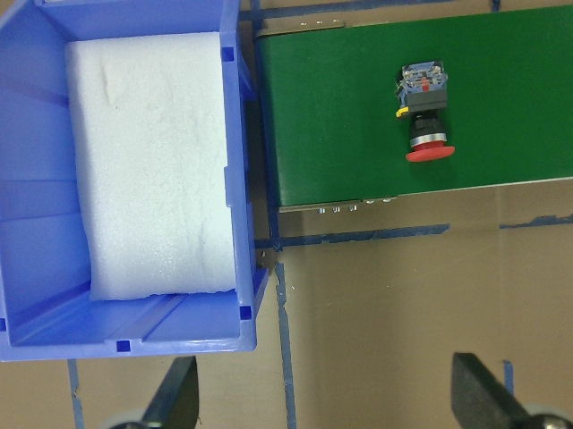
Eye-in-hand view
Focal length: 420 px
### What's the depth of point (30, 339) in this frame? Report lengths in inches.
13.8

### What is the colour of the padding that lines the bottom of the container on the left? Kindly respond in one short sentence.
The padding is white.

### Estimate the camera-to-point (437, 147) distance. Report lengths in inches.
14.3

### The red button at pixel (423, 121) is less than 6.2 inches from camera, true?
no

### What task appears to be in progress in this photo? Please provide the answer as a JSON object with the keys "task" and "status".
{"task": "picking up an item from the work surface, possibly to place it in the container", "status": "item not yet grasped"}

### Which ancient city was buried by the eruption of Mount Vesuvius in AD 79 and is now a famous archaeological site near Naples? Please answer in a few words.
Pompeii.

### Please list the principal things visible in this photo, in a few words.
Blue bin, white padding, push button, green surface, blue tape, gripper fingers.

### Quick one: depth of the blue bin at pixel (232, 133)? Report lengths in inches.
12.6

